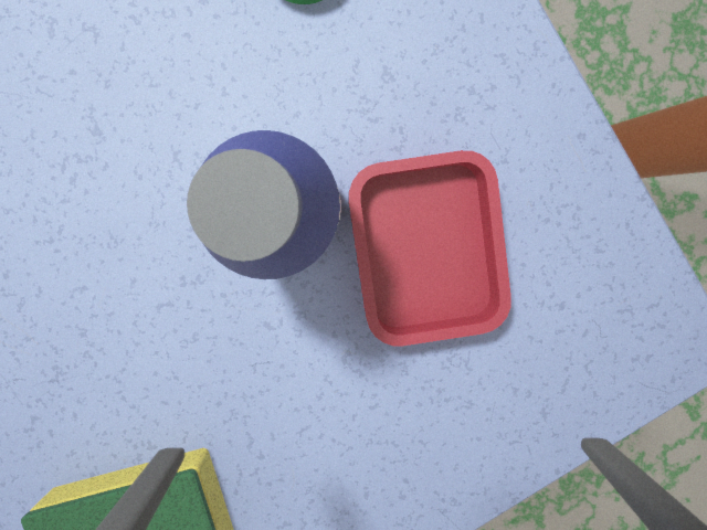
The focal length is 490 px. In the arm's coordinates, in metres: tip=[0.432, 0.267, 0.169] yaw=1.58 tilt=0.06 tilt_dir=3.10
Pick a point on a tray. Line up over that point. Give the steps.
Tray: at (430, 247)
Spot straight below the gripper: (363, 327)
Gap right in the image ≈ 0.036 m
Gap up in the image ≈ 0.044 m
Image right, in the arm's axes = (cos(yaw), sin(yaw)) = (cos(1.58), sin(1.58)) = (-0.009, 1.000)
Image up, in the arm's axes = (-sin(yaw), cos(yaw)) = (-1.000, -0.009)
Move = gap right × image right + gap up × image up = 0.036 × (-0.009, 1.000) + 0.044 × (-1.000, -0.009) = (-0.044, 0.036) m
Goal = tip + move = (0.432, 0.267) + (-0.044, 0.036) = (0.388, 0.303) m
Length of the move = √((-0.044)² + 0.036²) = 0.057 m
Lined up before the move (within 0.02 m)? 0.057 ≥ 0.02, so no
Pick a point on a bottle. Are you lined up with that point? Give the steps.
Bottle: at (264, 204)
Spot straight below the gripper: (363, 327)
Gap right in the image ≈ -0.031 m
Gap up in the image ≈ 0.067 m
Image right, in the arm's axes = (cos(yaw), sin(yaw)) = (cos(1.58), sin(1.58)) = (-0.009, 1.000)
Image up, in the arm's axes = (-sin(yaw), cos(yaw)) = (-1.000, -0.009)
Move = gap right × image right + gap up × image up = -0.031 × (-0.009, 1.000) + 0.067 × (-1.000, -0.009) = (-0.067, -0.032) m
Goal = tip + move = (0.432, 0.267) + (-0.067, -0.032) = (0.365, 0.235) m
Length of the move = √((-0.067)² + (-0.032)²) = 0.074 m
Lined up (within 0.02 m)? 0.074 ≥ 0.02, so no
